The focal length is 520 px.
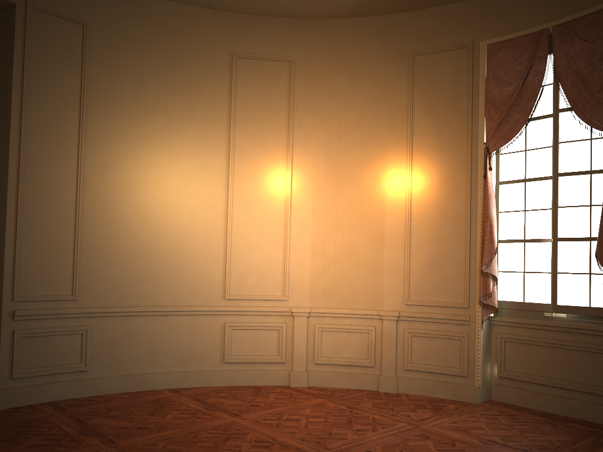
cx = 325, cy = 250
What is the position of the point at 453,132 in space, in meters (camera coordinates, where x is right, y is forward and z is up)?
(1.38, 5.61, 1.27)

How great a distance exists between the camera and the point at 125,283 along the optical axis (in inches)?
216

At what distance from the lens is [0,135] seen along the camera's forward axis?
4.87 meters

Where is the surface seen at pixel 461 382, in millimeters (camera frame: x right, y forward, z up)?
(1423, 5450, -1386)

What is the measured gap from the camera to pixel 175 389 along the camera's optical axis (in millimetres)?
5607

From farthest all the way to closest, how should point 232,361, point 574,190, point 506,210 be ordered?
1. point 232,361
2. point 506,210
3. point 574,190

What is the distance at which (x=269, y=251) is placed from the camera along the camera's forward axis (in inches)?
236

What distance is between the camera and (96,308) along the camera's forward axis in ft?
17.3

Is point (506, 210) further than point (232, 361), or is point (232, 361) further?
point (232, 361)

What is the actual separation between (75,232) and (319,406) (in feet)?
9.73

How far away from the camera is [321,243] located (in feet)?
19.7

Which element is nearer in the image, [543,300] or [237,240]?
[543,300]

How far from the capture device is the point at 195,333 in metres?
5.79

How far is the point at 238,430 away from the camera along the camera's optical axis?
4.28 meters

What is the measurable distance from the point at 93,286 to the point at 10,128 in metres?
1.67

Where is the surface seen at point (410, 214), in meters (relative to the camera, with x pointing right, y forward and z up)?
(0.93, 5.76, 0.39)

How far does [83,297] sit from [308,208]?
2.55 meters

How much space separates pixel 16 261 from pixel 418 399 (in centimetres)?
414

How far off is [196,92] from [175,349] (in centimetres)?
287

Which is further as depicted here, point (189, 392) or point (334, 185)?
point (334, 185)

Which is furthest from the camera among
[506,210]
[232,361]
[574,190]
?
[232,361]

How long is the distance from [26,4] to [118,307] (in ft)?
9.90

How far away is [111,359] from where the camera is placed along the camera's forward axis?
212 inches
